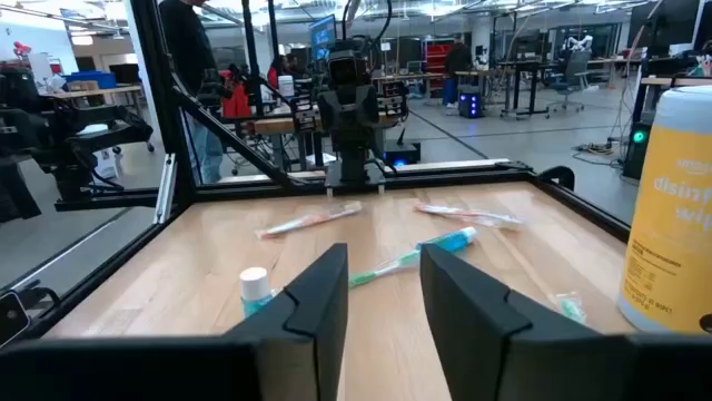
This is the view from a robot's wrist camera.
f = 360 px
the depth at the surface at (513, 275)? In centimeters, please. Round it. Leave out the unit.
43
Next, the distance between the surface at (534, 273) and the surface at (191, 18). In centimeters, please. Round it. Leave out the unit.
226
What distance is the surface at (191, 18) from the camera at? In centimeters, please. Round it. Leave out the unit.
204
